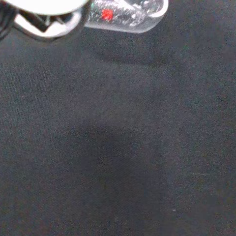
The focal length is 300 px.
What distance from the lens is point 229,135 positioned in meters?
0.17

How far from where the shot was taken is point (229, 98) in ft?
0.59

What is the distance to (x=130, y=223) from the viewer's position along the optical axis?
0.14 m

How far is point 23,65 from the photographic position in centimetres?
16.5

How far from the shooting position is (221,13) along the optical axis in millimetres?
205

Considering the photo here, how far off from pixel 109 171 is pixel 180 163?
0.125 feet

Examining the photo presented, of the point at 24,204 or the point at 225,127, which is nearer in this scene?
the point at 24,204

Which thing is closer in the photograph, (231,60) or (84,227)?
(84,227)

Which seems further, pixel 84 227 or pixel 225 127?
pixel 225 127

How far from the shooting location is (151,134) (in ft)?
0.53

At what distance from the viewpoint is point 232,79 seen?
0.606 feet

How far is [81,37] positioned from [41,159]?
0.08m

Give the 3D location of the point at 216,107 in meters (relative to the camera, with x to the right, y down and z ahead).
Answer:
(0.057, -0.006, 0.175)

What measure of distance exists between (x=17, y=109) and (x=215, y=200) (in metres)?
0.11

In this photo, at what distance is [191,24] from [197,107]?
0.06m

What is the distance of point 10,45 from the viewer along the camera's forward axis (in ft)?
0.55

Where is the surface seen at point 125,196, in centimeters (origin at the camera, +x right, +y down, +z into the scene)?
(0.4, 3.9, 14.7)
